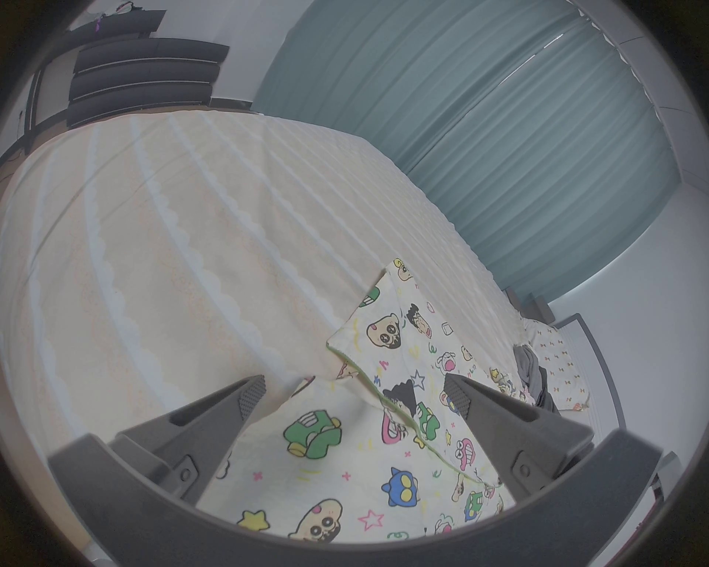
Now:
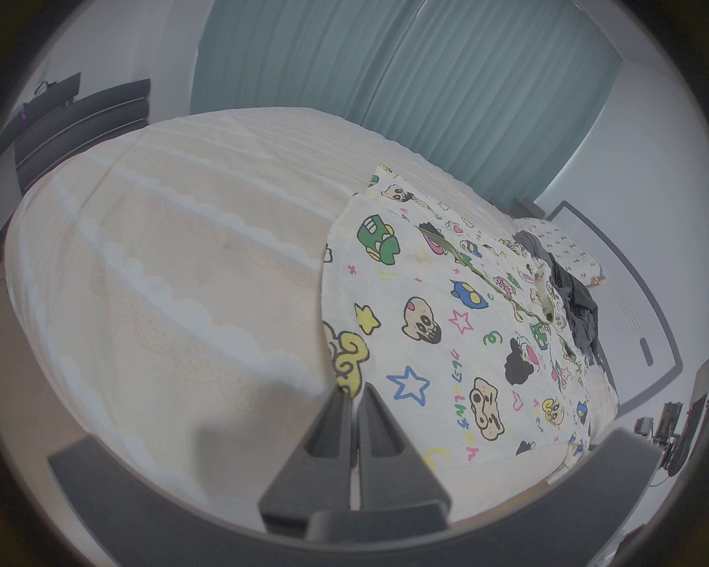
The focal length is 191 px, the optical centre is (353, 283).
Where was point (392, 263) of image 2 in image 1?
[322, 455]
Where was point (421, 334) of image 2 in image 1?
[309, 538]
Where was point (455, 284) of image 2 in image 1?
[395, 475]
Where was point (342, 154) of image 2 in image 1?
[360, 227]
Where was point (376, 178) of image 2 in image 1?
[375, 293]
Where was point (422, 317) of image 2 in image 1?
[325, 519]
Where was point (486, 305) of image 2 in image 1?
[416, 502]
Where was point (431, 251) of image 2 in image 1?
[382, 441]
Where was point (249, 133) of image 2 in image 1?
[261, 169]
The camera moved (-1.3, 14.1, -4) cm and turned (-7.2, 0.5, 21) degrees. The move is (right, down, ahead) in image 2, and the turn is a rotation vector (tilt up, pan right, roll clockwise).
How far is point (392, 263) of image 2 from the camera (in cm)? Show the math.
Match in image 1: (322, 455)
Lens distortion: too large to triangulate
Depth by eye ≈ 17.3 cm
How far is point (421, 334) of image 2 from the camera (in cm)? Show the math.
Match in image 1: (309, 538)
Lens distortion: too large to triangulate
Depth by eye ≈ 13.5 cm
